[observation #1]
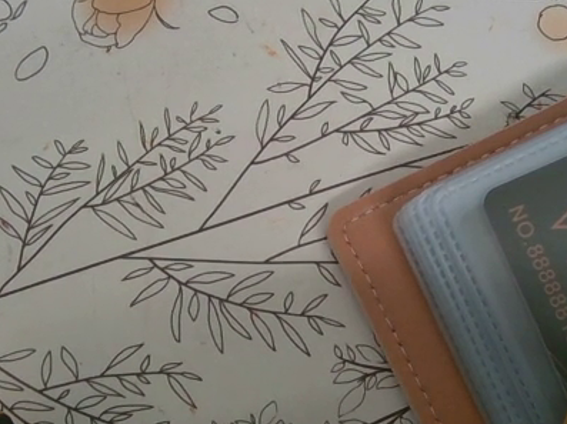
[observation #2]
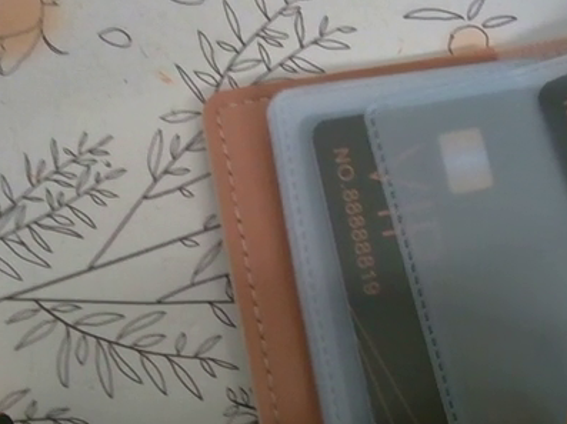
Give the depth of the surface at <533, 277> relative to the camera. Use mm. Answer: 100 mm
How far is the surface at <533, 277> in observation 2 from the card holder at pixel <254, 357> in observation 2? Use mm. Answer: 52 mm
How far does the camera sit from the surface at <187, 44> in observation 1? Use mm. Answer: 115 mm
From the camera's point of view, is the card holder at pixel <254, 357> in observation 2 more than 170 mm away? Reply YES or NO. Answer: NO
